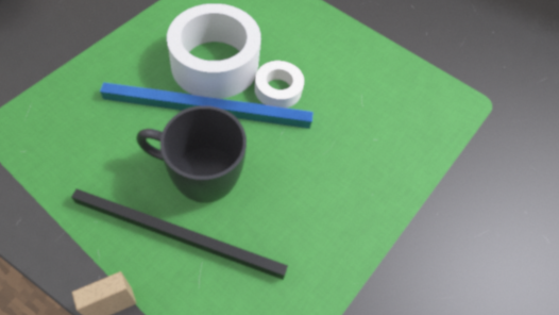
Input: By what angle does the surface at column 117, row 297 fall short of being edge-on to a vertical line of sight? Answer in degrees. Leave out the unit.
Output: 1
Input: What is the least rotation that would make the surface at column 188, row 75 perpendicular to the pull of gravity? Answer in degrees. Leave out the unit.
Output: 90
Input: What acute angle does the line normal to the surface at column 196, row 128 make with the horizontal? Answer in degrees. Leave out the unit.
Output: 5
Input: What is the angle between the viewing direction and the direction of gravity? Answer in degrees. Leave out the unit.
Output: 30
